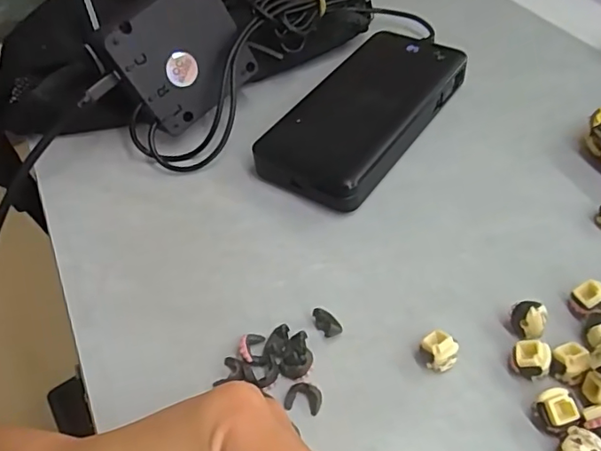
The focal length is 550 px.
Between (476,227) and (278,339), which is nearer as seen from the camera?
(278,339)

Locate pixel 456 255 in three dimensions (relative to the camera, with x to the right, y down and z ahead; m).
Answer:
(0.083, 0.016, 0.292)

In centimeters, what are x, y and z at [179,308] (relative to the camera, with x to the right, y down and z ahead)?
(-6.3, 4.3, 28.4)

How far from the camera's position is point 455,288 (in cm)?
27.8

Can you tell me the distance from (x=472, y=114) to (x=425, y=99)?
0.130ft

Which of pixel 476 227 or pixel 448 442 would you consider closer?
pixel 448 442

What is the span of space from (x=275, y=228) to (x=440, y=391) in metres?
0.13

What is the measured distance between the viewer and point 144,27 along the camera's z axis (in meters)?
0.32

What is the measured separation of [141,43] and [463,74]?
0.21 meters

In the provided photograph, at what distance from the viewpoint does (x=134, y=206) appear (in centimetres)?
33.7

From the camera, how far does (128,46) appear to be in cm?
32.1

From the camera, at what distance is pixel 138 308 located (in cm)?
28.7

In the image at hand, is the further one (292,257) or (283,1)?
(283,1)

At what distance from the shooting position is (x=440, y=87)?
0.35m

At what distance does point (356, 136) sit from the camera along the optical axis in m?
0.33

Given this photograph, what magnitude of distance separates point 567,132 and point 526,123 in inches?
1.02

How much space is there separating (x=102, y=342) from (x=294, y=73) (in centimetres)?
24.8

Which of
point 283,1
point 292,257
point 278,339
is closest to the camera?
point 278,339

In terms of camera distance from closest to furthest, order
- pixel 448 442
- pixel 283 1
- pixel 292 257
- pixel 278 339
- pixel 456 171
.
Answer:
1. pixel 448 442
2. pixel 278 339
3. pixel 292 257
4. pixel 456 171
5. pixel 283 1

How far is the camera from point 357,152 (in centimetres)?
31.9

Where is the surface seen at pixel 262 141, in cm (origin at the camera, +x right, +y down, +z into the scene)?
(-2.3, -5.1, 33.4)

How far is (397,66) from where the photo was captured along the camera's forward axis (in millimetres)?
372

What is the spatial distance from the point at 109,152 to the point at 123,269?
0.11m
